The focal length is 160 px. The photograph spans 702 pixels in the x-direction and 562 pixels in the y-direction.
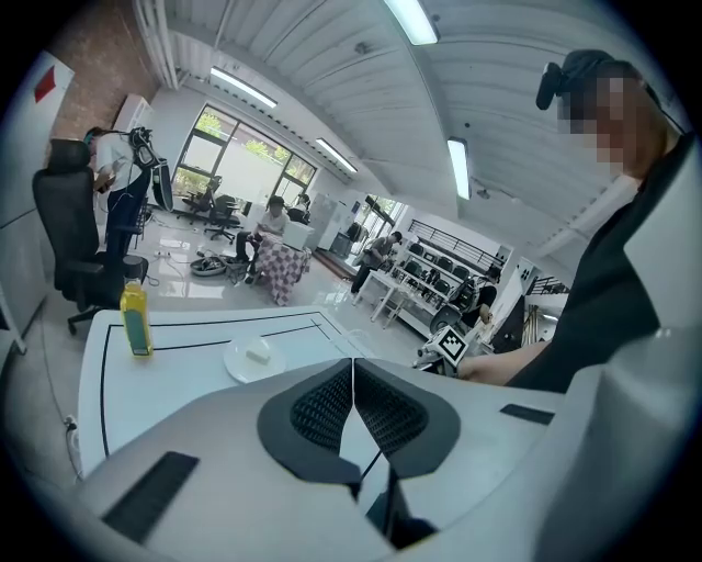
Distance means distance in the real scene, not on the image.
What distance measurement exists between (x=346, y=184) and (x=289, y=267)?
4.763 meters

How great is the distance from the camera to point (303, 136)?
11.778 ft

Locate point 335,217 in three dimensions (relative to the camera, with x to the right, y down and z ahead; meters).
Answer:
(-0.684, -2.172, 5.553)

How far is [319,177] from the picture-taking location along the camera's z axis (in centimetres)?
478.2

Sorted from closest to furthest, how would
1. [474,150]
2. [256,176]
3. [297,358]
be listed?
[297,358]
[474,150]
[256,176]

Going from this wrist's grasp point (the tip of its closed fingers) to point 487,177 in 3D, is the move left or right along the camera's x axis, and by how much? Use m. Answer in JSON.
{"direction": "right", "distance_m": 2.085}

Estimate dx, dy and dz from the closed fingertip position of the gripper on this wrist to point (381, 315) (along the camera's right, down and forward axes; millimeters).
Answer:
(598, 763, 3610)

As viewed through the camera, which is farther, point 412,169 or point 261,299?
point 412,169

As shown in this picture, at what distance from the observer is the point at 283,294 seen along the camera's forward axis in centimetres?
202.0

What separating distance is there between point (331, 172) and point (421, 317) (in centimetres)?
531.5

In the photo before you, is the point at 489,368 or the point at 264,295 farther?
the point at 264,295

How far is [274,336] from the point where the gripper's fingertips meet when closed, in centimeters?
47.5

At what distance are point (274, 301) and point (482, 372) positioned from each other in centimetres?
225.5

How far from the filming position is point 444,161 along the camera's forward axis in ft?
7.368

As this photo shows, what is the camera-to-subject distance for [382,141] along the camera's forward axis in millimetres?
2520

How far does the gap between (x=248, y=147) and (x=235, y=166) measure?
610 mm

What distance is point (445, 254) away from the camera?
3.633 metres

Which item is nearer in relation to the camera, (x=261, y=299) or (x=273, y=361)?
(x=273, y=361)

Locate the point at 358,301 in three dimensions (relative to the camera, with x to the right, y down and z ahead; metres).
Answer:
(0.075, 0.468, 3.604)

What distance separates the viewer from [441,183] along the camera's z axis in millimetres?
2940

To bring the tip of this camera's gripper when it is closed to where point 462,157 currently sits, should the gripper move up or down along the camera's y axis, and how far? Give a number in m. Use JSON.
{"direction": "up", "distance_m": 1.511}

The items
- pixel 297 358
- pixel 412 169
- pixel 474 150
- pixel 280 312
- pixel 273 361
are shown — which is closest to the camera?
pixel 273 361

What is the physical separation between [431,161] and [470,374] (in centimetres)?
336.7

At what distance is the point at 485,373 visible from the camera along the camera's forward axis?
10.06 inches

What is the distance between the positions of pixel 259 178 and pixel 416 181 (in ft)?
13.785

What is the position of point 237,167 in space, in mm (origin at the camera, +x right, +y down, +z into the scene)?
(-3089, -2974, 3328)

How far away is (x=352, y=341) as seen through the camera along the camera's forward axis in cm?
69.4
